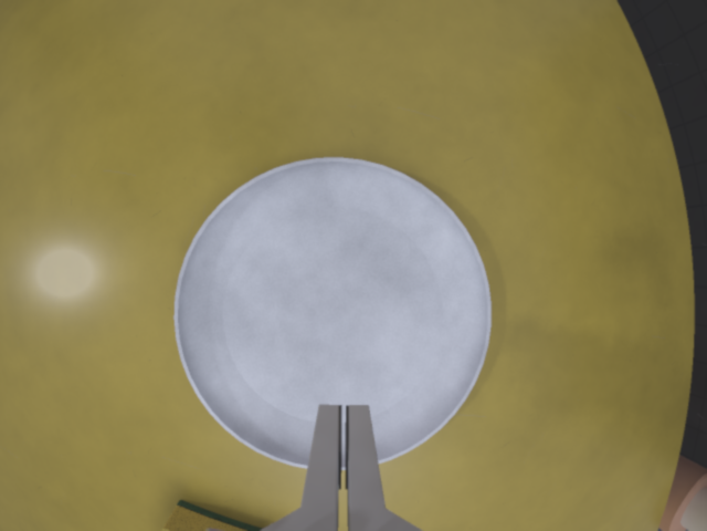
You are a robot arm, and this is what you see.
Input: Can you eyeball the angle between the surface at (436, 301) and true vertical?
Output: 89°
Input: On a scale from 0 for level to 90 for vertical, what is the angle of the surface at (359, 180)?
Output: 35°
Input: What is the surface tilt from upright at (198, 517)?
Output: 3°
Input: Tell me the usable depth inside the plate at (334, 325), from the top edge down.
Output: 16 mm
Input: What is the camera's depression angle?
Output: 85°
